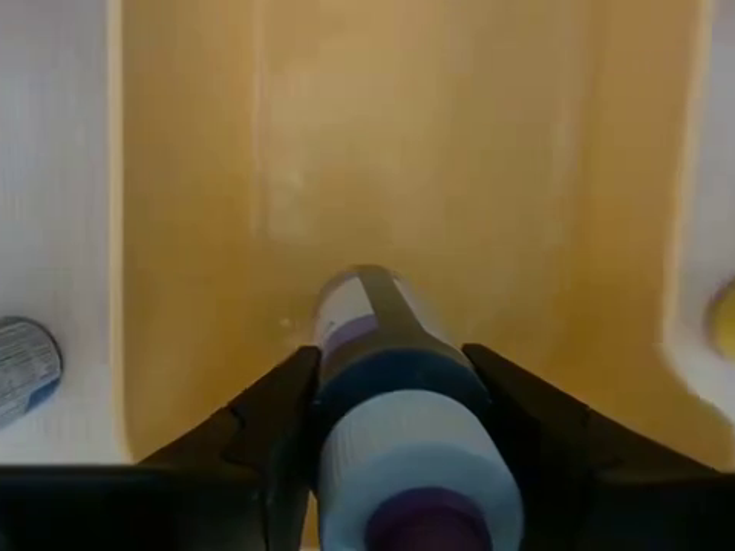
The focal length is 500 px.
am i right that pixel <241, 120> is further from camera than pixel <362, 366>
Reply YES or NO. YES.
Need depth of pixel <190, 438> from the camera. Roughly 6 cm from the viewpoint.
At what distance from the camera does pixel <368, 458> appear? 6 cm from the camera.
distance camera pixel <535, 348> 18 cm.
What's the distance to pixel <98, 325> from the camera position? 18 cm from the camera.
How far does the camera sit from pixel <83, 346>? It's 18 cm away.
